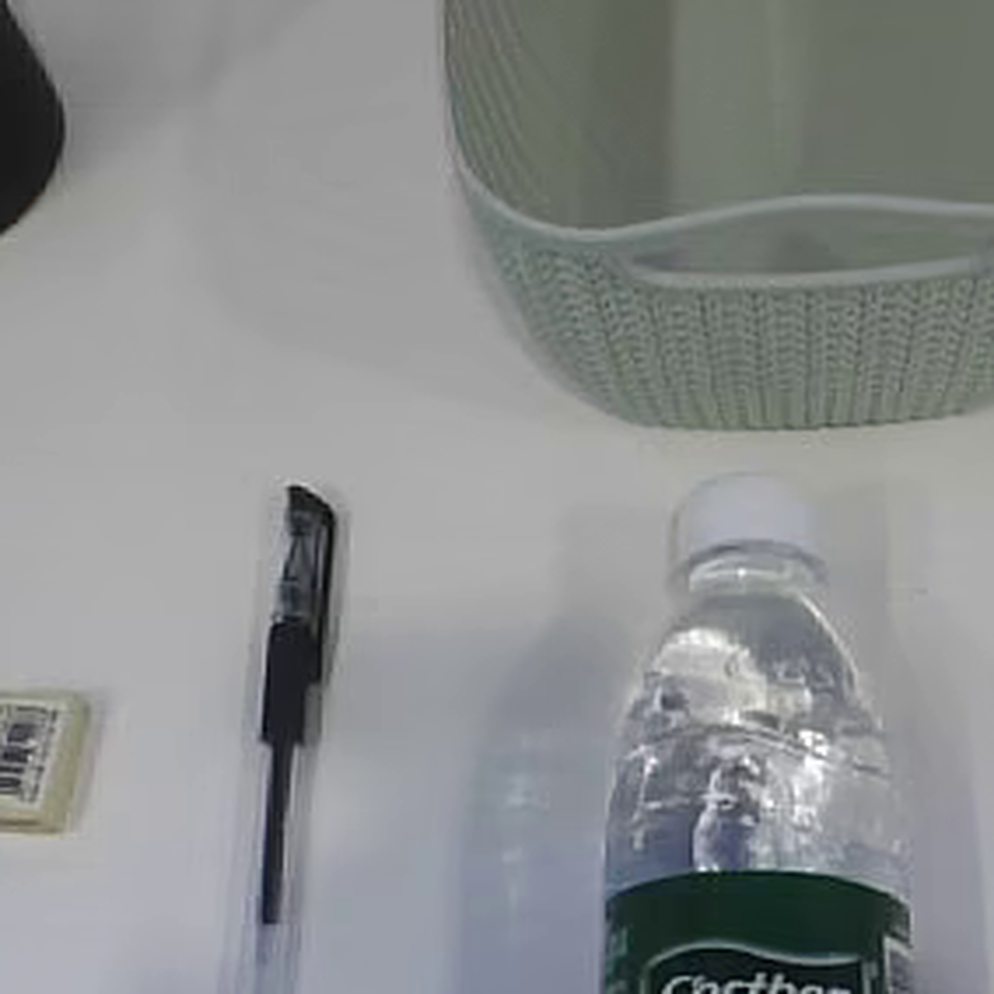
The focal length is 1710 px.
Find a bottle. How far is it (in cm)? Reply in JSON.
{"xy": [757, 862], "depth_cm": 31.8}
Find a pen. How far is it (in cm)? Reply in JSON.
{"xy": [306, 558], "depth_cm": 41.6}
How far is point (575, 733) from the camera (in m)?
0.396
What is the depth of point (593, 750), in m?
0.393
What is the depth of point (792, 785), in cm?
32.6
